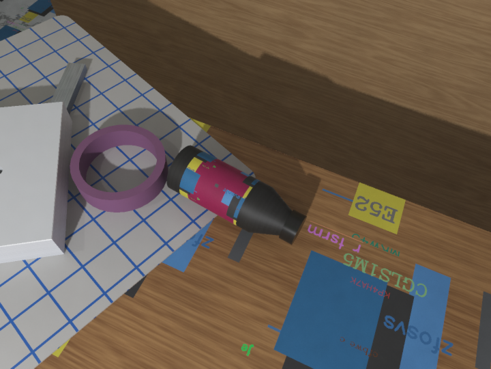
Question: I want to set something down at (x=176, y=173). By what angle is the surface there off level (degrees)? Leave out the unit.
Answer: 45

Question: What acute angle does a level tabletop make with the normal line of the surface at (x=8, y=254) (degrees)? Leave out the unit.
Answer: 0

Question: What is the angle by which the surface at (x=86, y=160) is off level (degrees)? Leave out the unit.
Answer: 90

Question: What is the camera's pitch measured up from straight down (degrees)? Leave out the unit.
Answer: 33

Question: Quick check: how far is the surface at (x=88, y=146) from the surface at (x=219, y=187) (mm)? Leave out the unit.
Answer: 150

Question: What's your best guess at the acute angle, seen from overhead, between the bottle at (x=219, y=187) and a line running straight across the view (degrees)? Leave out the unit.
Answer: 31

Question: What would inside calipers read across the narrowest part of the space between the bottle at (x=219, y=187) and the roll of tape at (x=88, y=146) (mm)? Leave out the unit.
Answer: 11

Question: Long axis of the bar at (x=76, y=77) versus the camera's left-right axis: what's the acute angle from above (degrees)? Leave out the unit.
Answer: 87

